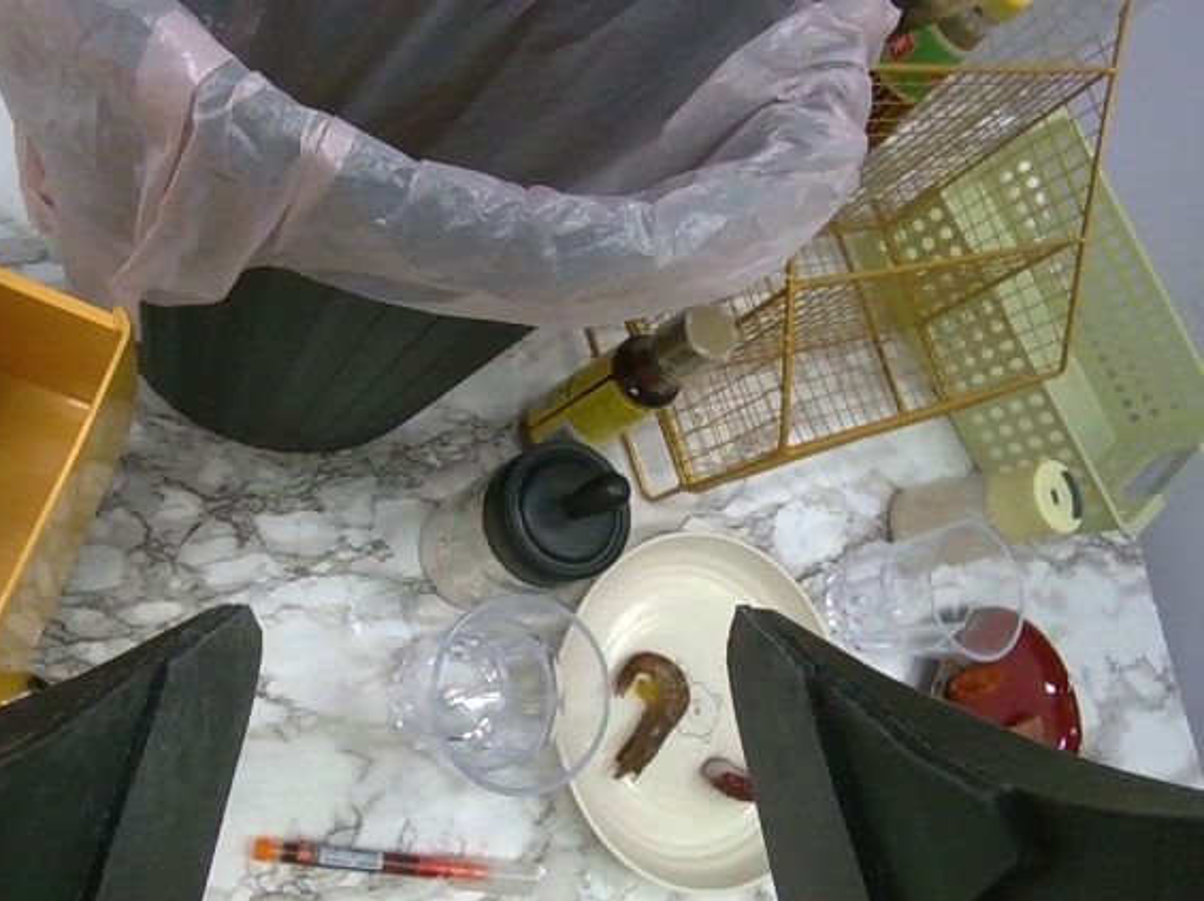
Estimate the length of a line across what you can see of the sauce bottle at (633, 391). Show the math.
Real size: about 3.4 cm
Opposite edges: (610, 353), (648, 414)
Size in the image = sqrt((648 - 610)^2 + (414 - 353)^2) = 72 px
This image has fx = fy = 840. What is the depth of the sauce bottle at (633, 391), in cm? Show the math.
Distance from the camera = focal length * real size / size in the image = 840 * 3.4 / 72 = 39.7 cm
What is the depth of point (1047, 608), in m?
0.657
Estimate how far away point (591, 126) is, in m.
0.351
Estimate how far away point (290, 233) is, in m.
0.181
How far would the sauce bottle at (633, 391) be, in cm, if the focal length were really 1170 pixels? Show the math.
Distance from the camera = focal length * real size / size in the image = 1170 * 3.4 / 72 = 55.2 cm
